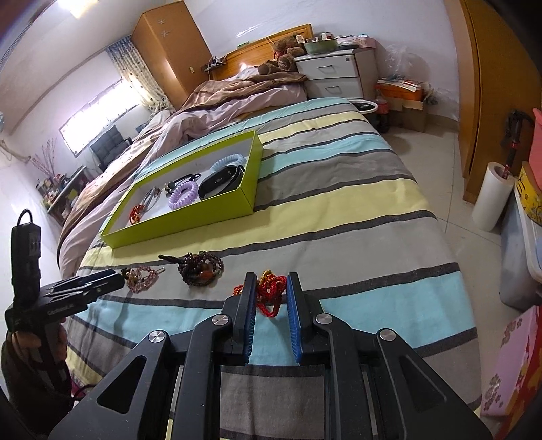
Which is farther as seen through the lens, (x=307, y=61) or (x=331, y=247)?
(x=307, y=61)

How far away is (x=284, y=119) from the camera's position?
0.368 meters

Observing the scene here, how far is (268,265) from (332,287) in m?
0.055

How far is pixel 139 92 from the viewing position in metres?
2.026

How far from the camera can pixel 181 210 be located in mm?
209

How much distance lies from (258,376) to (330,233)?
12.0 centimetres

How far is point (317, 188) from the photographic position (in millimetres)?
202

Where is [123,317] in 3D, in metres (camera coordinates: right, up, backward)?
(-0.167, -0.103, -0.178)

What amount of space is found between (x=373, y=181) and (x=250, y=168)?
13.3cm

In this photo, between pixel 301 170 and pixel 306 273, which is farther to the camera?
pixel 301 170

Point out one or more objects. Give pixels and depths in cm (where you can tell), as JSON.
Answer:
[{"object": "red cord bracelet", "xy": [269, 293]}, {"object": "bed", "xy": [338, 210], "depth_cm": 17.5}, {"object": "bead bracelet", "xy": [200, 268]}, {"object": "green box", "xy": [183, 223], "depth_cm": 22.7}]

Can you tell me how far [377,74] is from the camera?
994mm

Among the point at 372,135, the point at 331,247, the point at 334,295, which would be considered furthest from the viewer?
the point at 372,135

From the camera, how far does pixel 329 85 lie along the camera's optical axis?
1.001m

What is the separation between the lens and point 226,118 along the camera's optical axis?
94.7 centimetres

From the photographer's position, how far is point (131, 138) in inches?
89.13

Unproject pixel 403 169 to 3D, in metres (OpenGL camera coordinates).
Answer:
(0.141, 0.061, -0.179)

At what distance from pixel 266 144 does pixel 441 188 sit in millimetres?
891
